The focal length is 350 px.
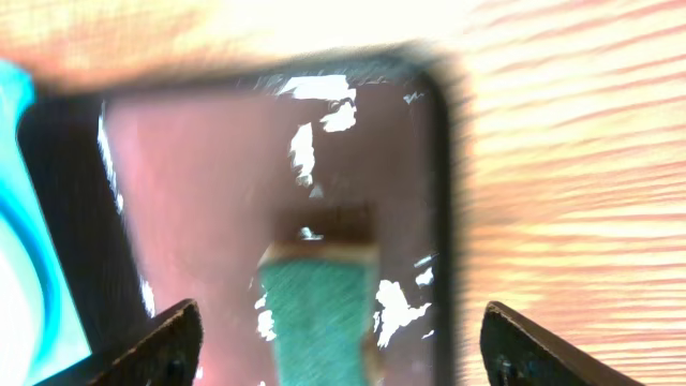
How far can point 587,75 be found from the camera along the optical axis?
155 mm

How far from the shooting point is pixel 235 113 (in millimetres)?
173

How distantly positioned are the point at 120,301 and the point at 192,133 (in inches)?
4.10

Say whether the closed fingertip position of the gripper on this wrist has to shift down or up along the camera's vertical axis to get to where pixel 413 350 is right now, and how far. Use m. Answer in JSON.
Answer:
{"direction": "down", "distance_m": 0.058}

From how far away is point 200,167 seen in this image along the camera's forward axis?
0.183 metres

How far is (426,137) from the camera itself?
0.553 feet

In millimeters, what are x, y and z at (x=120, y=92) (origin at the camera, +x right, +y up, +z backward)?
(-113, 51, -178)

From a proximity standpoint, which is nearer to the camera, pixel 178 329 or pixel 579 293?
pixel 178 329

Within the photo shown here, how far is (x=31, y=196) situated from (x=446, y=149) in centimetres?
23.2

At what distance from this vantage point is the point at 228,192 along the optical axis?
185 mm

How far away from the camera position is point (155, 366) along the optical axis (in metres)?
0.073

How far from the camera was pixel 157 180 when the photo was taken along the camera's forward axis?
7.38 inches

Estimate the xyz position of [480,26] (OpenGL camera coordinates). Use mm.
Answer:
(63, 74, -154)

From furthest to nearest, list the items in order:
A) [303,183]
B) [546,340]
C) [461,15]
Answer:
[303,183] > [461,15] > [546,340]

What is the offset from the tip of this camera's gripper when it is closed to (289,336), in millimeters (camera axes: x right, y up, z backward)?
(-25, -38, -80)

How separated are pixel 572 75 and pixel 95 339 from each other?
264mm

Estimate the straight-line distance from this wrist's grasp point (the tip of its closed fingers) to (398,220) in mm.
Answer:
94

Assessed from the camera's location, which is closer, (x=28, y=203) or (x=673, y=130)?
(x=673, y=130)

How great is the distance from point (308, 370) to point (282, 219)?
0.080 meters

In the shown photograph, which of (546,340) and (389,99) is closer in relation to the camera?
(546,340)

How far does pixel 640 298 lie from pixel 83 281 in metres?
0.288

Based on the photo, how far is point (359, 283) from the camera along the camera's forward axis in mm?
164

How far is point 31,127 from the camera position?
15.0 centimetres

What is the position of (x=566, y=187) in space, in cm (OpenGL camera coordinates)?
(11.2, 0.2, -17.0)

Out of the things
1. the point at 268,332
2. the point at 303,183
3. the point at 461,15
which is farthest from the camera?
the point at 268,332

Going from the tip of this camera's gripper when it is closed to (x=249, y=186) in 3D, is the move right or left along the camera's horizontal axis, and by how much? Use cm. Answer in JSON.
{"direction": "left", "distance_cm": 4.7}
